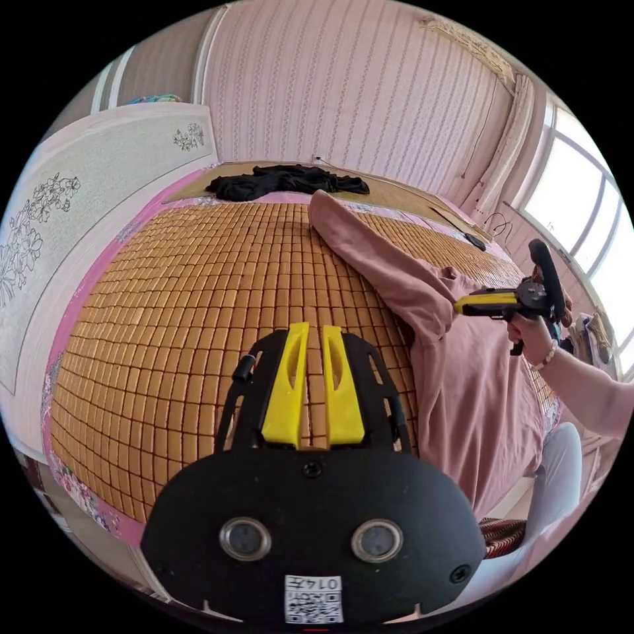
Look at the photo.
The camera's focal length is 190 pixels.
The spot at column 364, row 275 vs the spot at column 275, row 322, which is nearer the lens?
spot at column 275, row 322
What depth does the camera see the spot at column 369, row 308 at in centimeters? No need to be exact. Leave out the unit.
36
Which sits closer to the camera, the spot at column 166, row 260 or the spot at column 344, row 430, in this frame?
spot at column 344, row 430
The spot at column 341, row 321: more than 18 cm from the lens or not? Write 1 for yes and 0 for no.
1
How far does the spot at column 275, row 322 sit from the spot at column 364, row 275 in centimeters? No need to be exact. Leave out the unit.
22
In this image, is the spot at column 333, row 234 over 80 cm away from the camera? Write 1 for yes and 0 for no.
0
